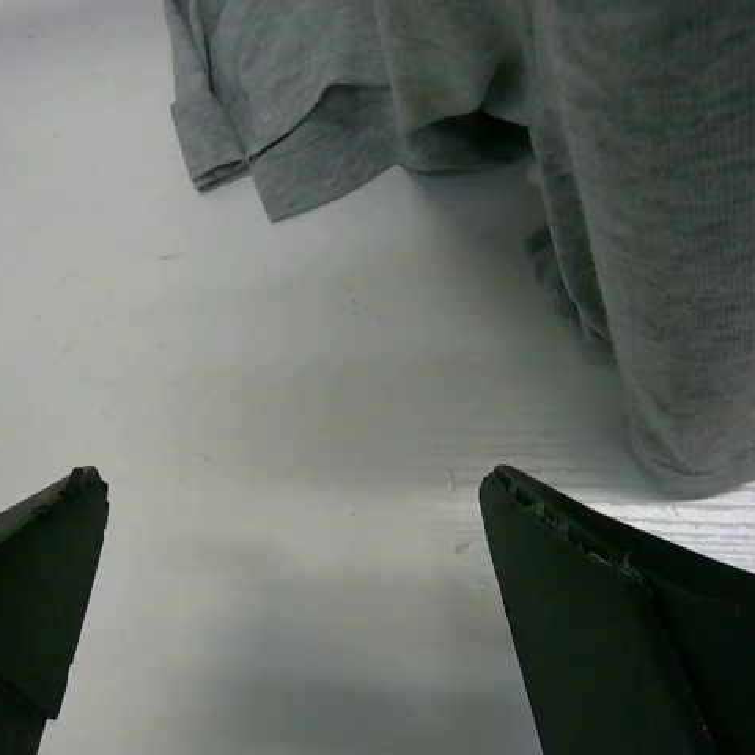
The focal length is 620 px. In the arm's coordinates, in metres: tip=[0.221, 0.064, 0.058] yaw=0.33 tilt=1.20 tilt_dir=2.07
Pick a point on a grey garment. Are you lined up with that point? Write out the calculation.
Grey garment: at (655, 103)
Going straight down, the gripper lands at: (378, 512)
Offset right in the picture ≈ 0.075 m
Offset up in the picture ≈ 0.023 m
Picture right, in the arm's axes = (cos(yaw), sin(yaw)) = (cos(0.33), sin(0.33)) = (0.946, 0.324)
Picture up, in the arm's axes = (-sin(yaw), cos(yaw)) = (-0.324, 0.946)
Move = offset right × picture right + offset up × picture up = 0.075 × (0.946, 0.324) + 0.023 × (-0.324, 0.946) = (0.063, 0.046) m
Goal = tip + move = (0.221, 0.064) + (0.063, 0.046) = (0.284, 0.110) m
Distance to move = √(0.063² + 0.046²) = 0.078 m
Lined up (within 0.02 m)? 0.078 ≥ 0.02, so no
